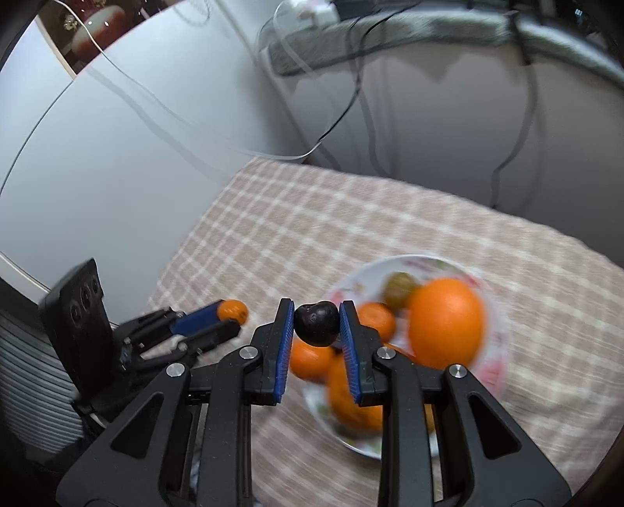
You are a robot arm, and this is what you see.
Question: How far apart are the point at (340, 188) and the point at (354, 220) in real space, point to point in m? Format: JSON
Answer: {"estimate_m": 0.061}

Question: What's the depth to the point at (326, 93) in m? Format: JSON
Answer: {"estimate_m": 0.408}

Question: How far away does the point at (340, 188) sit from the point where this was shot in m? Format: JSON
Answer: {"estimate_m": 0.327}

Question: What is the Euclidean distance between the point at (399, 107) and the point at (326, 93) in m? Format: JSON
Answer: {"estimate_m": 0.153}

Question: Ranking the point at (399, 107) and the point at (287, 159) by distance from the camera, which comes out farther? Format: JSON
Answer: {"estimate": "point at (287, 159)"}

